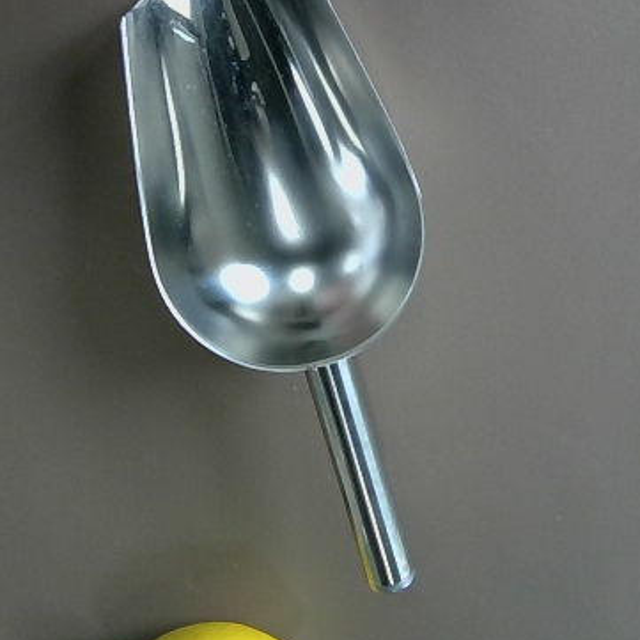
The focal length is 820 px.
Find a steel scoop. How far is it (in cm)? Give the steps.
Location: (268, 206)
Edges: (166, 302), (422, 253)
Size in the image = sqrt((422 - 166)^2 + (302 - 253)^2) = 261 px
Actual size: about 9.1 cm
Distance from the camera = focal length * actual size / size in the image = 820 * 9.1 / 261 = 28.6 cm
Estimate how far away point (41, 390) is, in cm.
33.9
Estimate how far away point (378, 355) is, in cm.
34.6
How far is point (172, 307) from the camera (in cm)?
28.6
